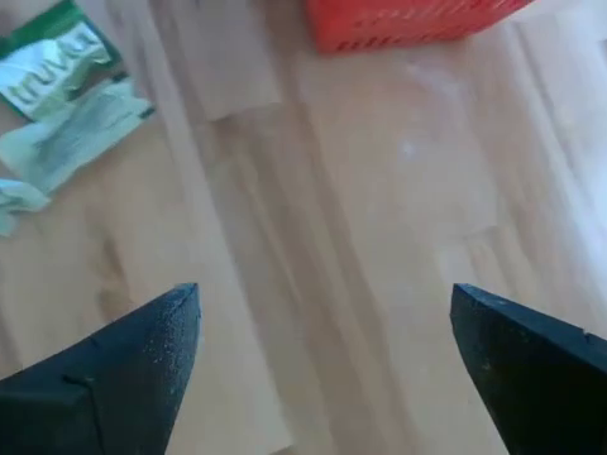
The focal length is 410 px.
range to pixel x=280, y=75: 7.5 inches.
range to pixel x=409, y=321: 7.3 inches.
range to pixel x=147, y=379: 3.0 inches.
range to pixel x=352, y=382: 7.0 inches.
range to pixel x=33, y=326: 6.3 inches.
